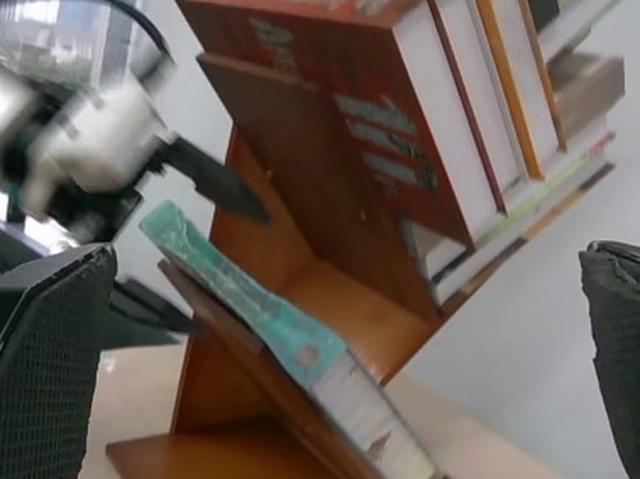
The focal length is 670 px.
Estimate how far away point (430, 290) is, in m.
0.517
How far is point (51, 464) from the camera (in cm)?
7.7
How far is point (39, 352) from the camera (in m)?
0.074
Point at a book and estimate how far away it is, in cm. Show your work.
Position in the image: (310, 351)
Endpoints: (280, 362), (320, 324)
Apparent size = √((320 - 280)² + (362 - 324)²) = 55 px
Actual size ≈ 3.1 cm
Distance = focal length · actual size / apparent size = 670 · 3.1 / 55 = 37.8 cm
